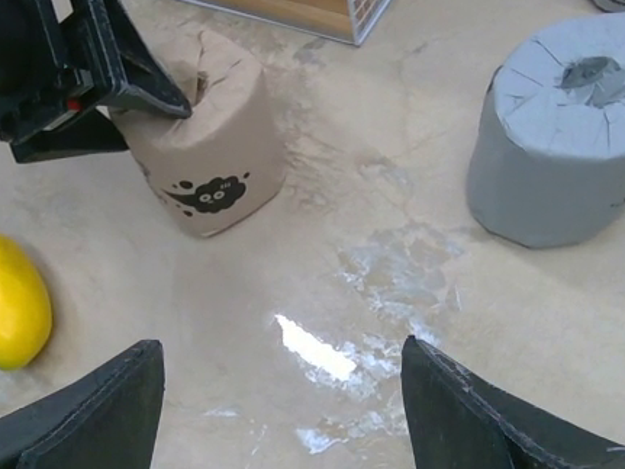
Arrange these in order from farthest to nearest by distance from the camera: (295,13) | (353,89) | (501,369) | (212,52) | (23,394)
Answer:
1. (295,13)
2. (353,89)
3. (23,394)
4. (212,52)
5. (501,369)

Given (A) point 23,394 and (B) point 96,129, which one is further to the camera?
(A) point 23,394

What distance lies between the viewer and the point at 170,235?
0.47 meters

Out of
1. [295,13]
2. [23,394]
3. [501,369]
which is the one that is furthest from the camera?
[295,13]

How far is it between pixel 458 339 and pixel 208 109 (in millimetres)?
227

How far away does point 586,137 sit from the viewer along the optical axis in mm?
319

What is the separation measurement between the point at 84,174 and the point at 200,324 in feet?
0.65

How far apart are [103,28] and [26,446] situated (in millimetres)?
276

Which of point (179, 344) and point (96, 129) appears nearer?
point (96, 129)

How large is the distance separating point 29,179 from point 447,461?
20.56 inches

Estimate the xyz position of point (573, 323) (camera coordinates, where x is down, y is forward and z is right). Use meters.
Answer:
(0.059, 0.381, 0.173)

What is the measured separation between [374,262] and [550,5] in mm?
283

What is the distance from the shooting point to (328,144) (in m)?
0.49

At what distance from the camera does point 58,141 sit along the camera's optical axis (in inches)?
14.32

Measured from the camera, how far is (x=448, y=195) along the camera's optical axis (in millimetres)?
443

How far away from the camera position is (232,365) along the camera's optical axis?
40.7 centimetres

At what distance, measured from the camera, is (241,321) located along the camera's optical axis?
42.2 centimetres

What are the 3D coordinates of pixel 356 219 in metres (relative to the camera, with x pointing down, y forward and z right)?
(-0.011, 0.447, 0.033)

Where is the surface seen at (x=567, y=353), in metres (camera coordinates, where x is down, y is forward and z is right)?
(0.078, 0.372, 0.166)

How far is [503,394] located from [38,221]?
490 mm

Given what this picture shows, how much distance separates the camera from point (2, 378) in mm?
434

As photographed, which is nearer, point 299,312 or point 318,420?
point 318,420

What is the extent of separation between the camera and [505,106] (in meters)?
0.34
